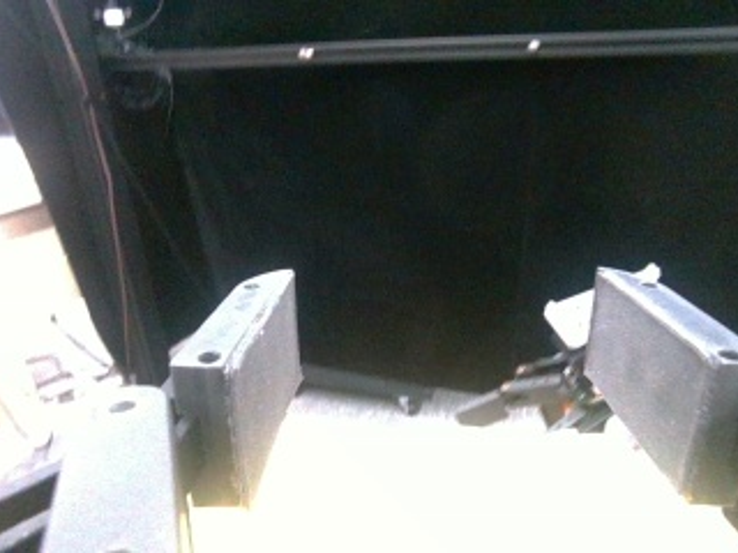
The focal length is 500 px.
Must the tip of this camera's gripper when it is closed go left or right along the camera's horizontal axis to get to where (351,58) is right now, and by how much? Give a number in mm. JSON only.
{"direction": "left", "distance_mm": 50}

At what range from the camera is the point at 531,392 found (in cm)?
38.9

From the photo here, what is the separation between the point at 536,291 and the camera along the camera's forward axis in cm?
119.8

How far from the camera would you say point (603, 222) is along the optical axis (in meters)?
1.08

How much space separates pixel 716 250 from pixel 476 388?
0.67 metres

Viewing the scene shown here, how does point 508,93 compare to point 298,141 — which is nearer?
point 508,93

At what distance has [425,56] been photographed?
101.2 cm

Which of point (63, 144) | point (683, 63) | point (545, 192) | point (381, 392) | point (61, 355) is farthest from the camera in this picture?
point (61, 355)

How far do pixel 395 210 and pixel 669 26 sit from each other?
0.67 m

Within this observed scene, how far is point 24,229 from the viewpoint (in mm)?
1438

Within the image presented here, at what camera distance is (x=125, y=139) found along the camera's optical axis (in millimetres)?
1318

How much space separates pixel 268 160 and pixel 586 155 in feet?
2.53

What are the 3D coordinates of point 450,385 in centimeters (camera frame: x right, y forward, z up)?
(23.3, 140.9, -31.0)

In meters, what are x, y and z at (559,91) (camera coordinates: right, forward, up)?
(0.387, 0.995, 0.377)

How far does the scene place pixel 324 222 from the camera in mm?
1337

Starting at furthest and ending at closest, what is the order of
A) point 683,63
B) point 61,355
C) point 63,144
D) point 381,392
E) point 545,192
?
point 61,355 → point 381,392 → point 63,144 → point 545,192 → point 683,63

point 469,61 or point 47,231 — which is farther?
point 47,231

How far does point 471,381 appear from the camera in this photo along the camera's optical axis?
1370 mm

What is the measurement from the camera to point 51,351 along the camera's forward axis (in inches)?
71.32

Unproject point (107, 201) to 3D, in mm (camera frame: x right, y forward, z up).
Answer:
(-663, 1300, 190)

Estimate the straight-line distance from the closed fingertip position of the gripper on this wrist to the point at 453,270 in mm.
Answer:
1162

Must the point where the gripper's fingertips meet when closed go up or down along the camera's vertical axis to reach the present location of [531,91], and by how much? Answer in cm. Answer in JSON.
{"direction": "up", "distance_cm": 39.0}

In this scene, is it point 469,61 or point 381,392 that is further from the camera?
point 381,392

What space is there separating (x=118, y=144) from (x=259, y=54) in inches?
18.05

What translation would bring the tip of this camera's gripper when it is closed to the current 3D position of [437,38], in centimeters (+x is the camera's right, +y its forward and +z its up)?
(12.5, 90.2, 49.5)

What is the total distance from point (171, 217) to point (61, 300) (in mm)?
470
